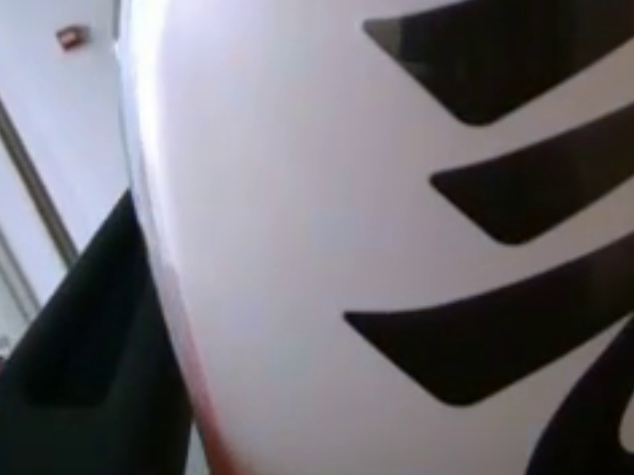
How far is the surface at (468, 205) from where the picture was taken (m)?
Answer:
Roughly 0.063 m.
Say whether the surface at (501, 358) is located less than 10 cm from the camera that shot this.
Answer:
Yep.
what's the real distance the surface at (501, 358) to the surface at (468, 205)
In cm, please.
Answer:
Roughly 1.4 cm.
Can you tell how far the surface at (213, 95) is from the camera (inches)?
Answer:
Roughly 2.6 in.
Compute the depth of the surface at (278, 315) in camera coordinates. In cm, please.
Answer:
Roughly 7.1 cm.
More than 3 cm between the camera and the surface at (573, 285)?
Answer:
Yep.
